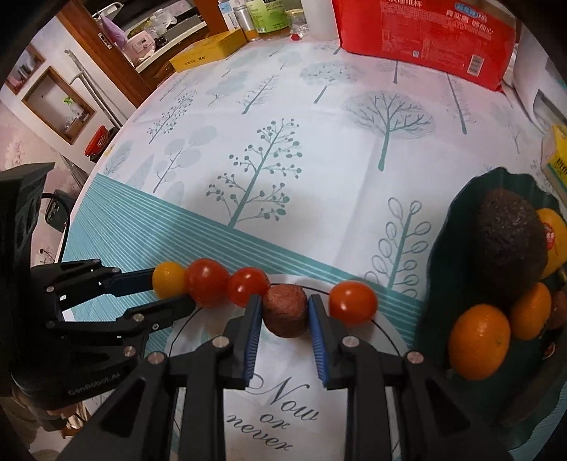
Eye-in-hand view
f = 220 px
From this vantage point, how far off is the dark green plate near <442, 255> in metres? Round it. 0.10
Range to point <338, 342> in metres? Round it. 0.08
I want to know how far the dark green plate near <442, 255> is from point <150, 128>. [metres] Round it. 0.42
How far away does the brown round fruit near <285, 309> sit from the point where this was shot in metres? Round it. 0.11
